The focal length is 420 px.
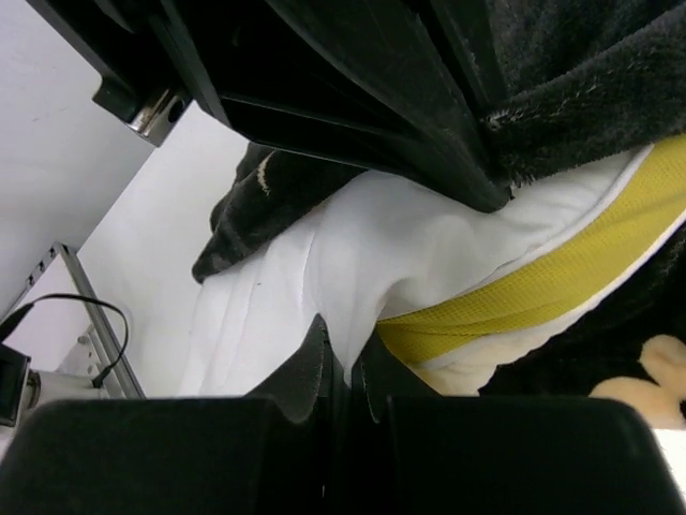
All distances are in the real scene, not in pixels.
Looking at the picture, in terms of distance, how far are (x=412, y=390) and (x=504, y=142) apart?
0.225 feet

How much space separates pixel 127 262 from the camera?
58.9 centimetres

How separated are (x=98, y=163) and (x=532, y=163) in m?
0.767

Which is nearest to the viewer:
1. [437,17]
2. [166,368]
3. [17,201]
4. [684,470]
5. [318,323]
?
[437,17]

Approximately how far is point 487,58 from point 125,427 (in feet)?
0.327

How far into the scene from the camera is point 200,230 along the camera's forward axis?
535mm

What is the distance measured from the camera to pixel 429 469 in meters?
0.030

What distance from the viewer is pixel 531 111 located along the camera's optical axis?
0.351 feet

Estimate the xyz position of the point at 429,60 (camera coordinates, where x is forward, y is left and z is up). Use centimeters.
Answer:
(8.4, -1.7, 4.1)

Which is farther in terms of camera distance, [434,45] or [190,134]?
[190,134]

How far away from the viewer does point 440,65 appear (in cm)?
8.7

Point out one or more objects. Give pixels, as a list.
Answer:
- yellow piping (536,294)

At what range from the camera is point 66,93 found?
624mm

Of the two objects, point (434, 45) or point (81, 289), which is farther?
point (81, 289)

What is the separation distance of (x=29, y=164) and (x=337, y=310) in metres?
0.739

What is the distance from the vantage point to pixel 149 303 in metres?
0.532

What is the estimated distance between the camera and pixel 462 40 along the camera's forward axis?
87 mm

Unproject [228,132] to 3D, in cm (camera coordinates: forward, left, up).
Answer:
(58.7, 16.1, 17.9)
